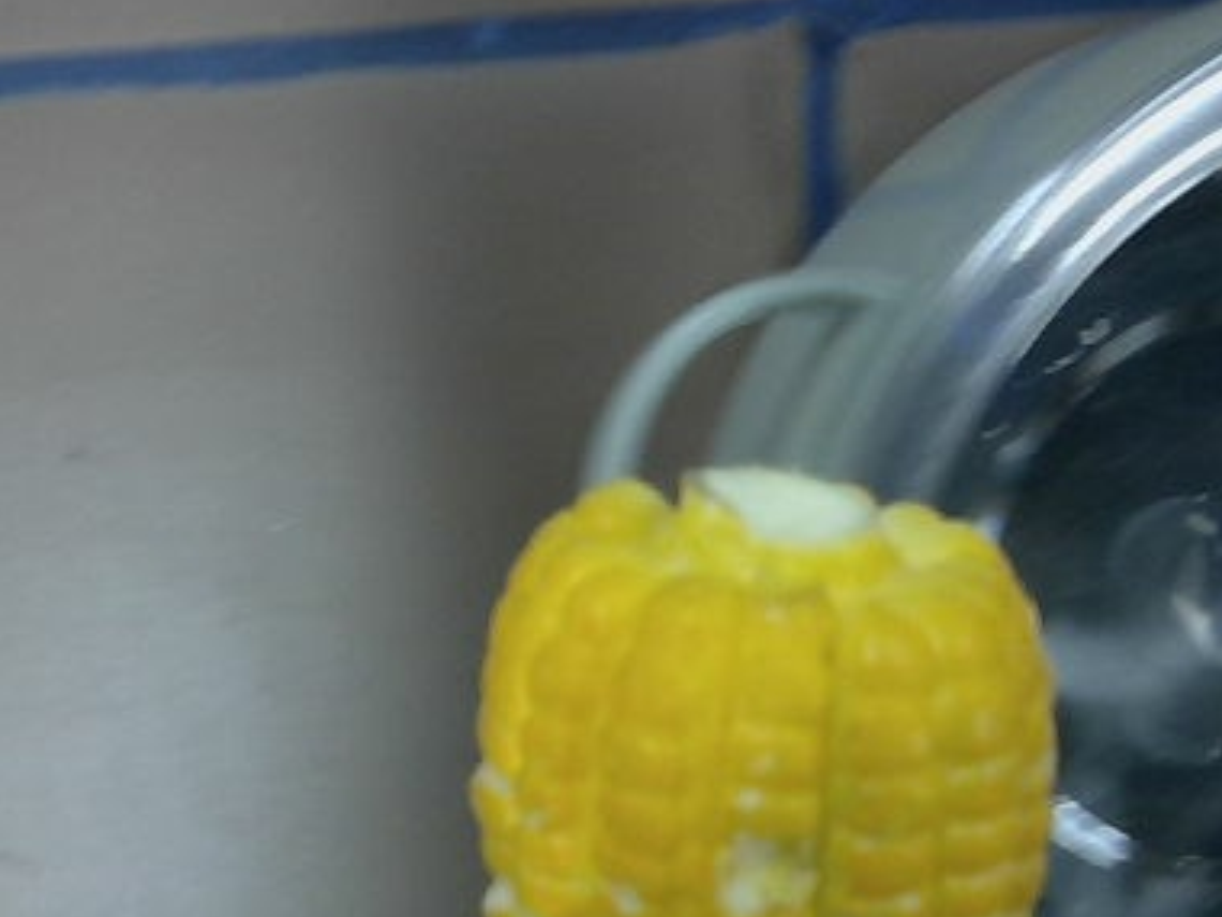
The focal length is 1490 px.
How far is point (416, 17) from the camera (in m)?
0.341
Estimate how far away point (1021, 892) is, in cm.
12.4
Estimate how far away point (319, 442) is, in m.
0.355
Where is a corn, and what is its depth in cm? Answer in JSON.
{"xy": [763, 780], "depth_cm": 11.4}
